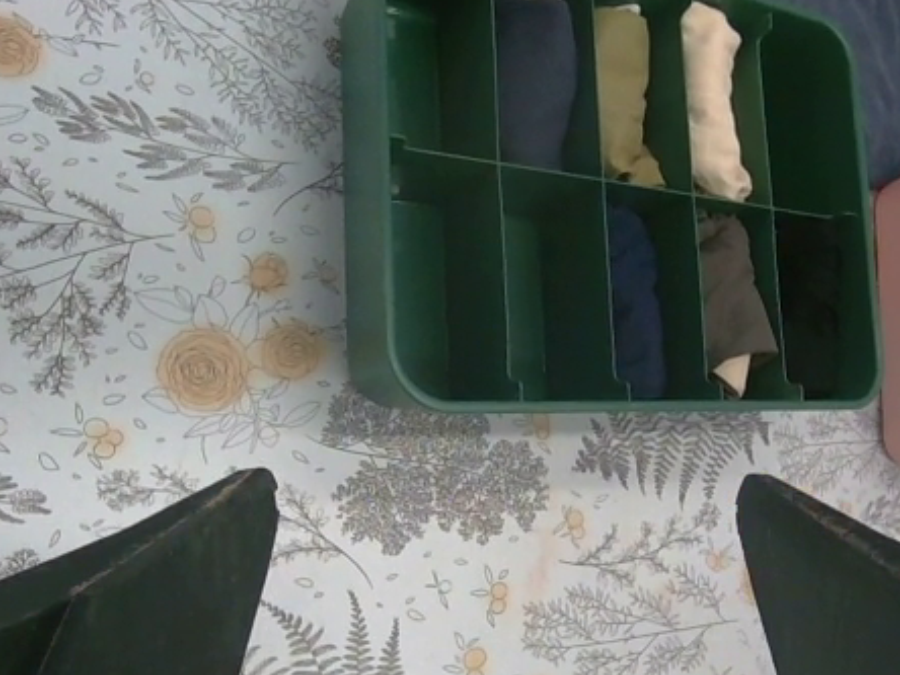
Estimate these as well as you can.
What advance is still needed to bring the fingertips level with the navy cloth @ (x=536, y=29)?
Still 30.7 cm.
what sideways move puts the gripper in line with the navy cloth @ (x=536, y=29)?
Probably 1.1 cm to the right.
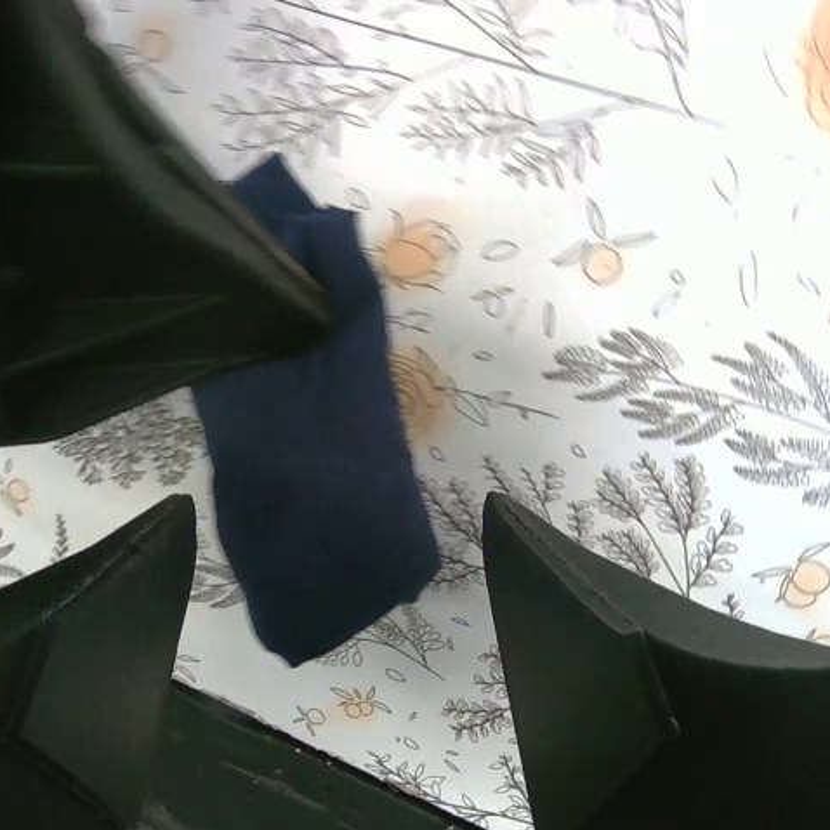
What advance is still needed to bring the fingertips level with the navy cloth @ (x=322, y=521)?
Still 0.7 cm.
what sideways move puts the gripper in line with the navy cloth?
Probably 0.4 cm to the left.
